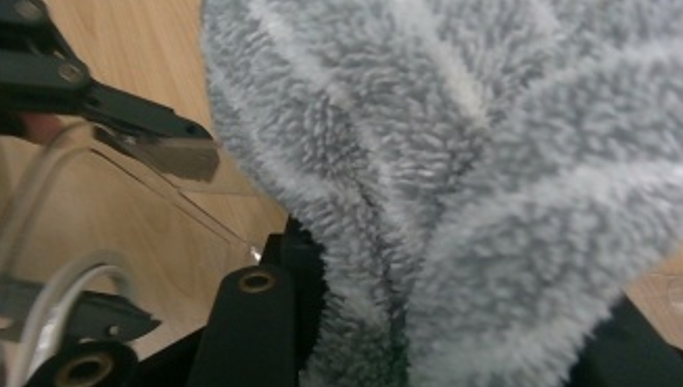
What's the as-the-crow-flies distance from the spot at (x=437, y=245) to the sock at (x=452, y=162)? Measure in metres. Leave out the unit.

0.013

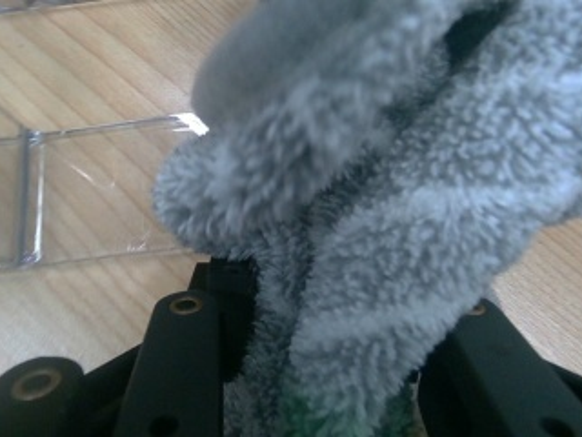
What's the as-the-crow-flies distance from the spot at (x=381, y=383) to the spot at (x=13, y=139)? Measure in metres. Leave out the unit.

0.140

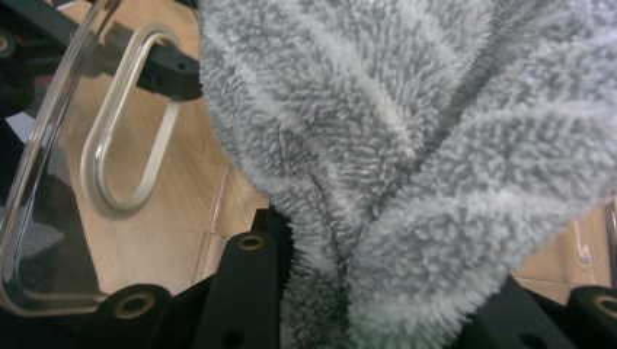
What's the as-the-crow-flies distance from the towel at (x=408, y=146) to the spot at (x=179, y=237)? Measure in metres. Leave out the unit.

0.200

